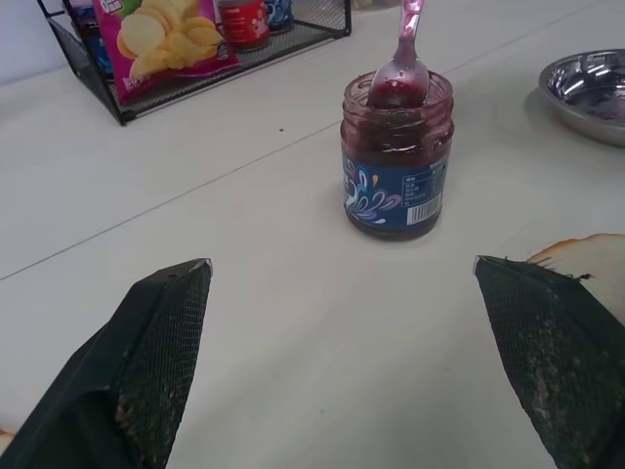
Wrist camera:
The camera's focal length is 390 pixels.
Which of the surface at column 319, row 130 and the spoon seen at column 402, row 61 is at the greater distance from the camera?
The surface at column 319, row 130.
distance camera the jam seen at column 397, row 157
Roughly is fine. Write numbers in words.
One hundred eighty-two millimetres.
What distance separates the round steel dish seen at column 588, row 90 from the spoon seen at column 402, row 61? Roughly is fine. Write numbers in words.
Two hundred twenty-nine millimetres.
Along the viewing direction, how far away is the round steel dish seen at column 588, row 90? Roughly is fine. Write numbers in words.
Three hundred ten millimetres.
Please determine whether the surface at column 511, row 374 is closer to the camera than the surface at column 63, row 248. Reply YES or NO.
YES.
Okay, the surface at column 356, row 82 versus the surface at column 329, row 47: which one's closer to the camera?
The surface at column 356, row 82.
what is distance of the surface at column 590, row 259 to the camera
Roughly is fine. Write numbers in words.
One hundred eighty-four millimetres.
